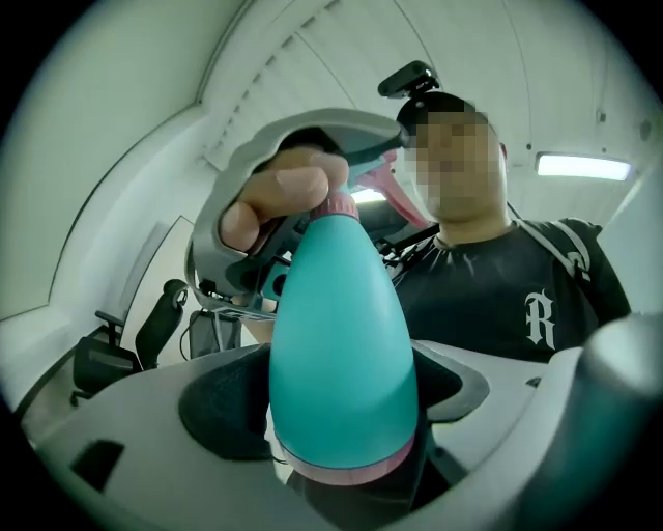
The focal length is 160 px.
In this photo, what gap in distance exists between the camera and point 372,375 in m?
0.062

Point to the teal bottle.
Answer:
[342,343]

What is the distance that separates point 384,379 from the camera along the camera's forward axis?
6.3 centimetres

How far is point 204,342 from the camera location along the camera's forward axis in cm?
97.2

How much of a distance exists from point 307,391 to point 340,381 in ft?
0.056

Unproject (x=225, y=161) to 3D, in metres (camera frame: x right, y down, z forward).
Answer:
(-1.765, -1.676, 1.911)

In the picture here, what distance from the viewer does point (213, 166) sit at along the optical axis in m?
1.816

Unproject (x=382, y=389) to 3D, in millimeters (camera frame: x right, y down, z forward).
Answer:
(22, 58, 61)

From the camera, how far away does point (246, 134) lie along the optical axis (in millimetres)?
1516

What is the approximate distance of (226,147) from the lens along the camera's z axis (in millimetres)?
1735

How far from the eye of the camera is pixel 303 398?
0.197 ft

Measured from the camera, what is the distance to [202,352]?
0.938 m
